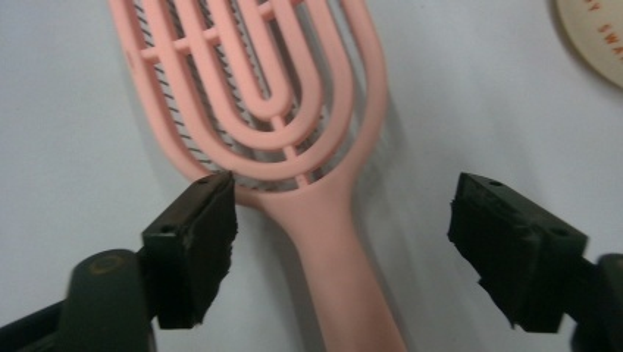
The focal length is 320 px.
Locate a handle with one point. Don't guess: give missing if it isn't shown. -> (334, 248)
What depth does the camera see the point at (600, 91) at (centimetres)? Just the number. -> 13.8
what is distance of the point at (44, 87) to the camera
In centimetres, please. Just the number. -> 12.1
